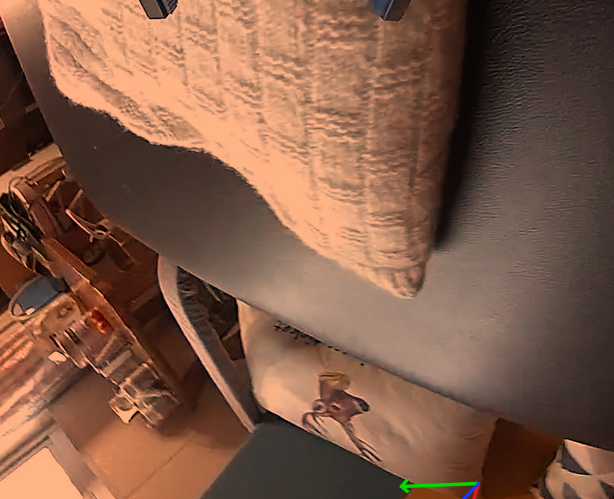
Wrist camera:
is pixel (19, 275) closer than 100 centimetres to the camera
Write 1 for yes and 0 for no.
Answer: 0
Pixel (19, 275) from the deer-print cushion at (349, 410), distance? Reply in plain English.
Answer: From pixel (19, 275) to the deer-print cushion at (349, 410) it is 185.7 centimetres.
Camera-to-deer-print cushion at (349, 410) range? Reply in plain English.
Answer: In camera coordinates, the deer-print cushion at (349, 410) has a depth of 75.5 centimetres.
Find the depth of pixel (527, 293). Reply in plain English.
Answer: Along the camera's viewing axis, pixel (527, 293) is 27.2 centimetres out.
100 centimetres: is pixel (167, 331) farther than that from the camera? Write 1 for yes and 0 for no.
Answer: 1
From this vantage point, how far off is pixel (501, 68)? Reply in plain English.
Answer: From the lens, pixel (501, 68) is about 18.8 centimetres away.
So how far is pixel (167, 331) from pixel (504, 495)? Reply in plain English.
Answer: The distance separating pixel (167, 331) and pixel (504, 495) is roughly 121.0 centimetres.
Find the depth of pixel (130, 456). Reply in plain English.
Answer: Pixel (130, 456) appears at a camera distance of 133.1 centimetres.
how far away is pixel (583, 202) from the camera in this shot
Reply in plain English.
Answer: In camera coordinates, pixel (583, 202) has a depth of 20.8 centimetres.
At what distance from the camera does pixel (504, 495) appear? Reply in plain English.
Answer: Along the camera's viewing axis, pixel (504, 495) is 73.0 centimetres out.
